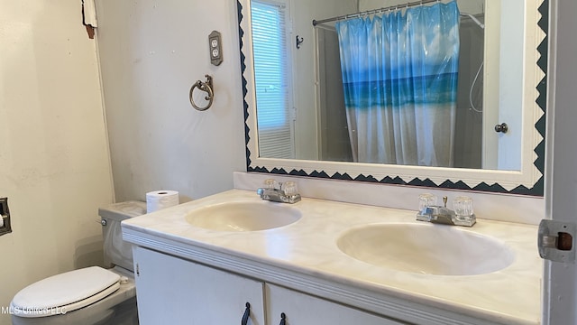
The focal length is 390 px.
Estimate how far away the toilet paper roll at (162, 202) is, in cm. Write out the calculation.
Opposite edges: (145, 202), (179, 198)
True size ≈ 14.7 cm
Size in the image = sqrt((179 - 145)^2 + (202 - 198)^2) = 34 px
Distance = focal length * true size / size in the image = 390 * 14.7 / 34 = 168.6 cm
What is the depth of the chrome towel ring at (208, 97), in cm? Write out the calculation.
Opposite edges: (205, 75), (204, 111)
True size ≈ 15.7 cm
Size in the image = sqrt((205 - 204)^2 + (111 - 75)^2) = 36 px
Distance = focal length * true size / size in the image = 390 * 15.7 / 36 = 170.1 cm
